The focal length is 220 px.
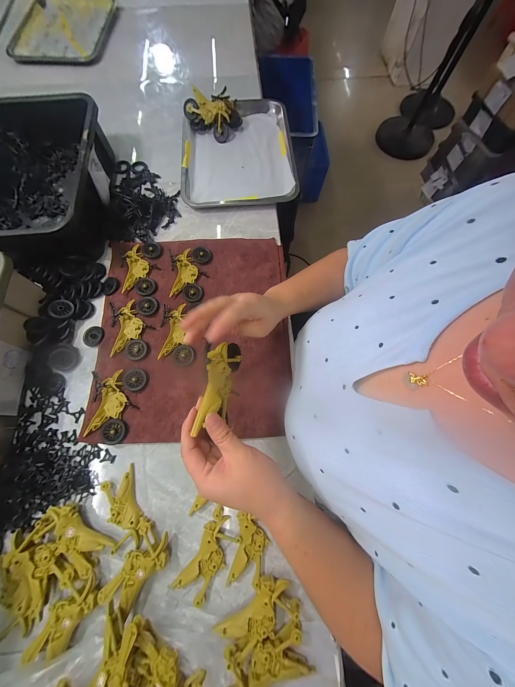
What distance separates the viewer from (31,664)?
25.4 centimetres

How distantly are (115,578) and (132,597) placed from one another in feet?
0.113

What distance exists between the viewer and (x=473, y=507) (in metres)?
0.139

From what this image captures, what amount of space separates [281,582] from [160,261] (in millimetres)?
560

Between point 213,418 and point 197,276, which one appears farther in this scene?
point 197,276

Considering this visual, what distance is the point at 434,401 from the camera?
0.545 feet

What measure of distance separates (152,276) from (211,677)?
0.579 meters

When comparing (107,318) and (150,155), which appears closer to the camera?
(107,318)

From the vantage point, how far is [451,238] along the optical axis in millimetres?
201

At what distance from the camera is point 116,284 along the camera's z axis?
0.429m

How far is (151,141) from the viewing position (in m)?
0.566

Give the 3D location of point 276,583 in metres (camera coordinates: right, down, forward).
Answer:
(0.025, 0.317, 0.287)

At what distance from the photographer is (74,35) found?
0.705 m

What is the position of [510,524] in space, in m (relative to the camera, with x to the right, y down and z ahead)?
(0.147, 0.105, 0.126)

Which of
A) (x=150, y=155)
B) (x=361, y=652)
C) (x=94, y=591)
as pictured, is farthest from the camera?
(x=150, y=155)

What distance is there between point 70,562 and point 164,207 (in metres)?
0.630

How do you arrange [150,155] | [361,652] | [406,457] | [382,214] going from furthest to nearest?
[382,214]
[150,155]
[361,652]
[406,457]

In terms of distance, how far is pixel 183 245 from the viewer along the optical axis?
453mm

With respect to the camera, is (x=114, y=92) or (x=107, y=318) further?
(x=114, y=92)

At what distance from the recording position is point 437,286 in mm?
195

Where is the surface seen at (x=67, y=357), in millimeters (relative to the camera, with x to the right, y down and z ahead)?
(-335, 25, 384)

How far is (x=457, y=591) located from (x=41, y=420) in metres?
0.535

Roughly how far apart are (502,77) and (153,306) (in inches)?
69.29
